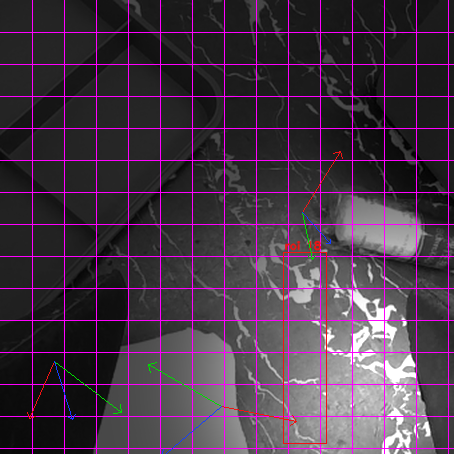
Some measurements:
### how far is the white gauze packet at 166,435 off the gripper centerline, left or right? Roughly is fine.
Around 52mm left.

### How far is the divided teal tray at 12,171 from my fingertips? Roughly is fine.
Roughly 201mm.

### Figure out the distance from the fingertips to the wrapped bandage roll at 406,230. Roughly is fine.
That's about 174mm.

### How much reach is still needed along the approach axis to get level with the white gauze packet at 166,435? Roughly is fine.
10mm.

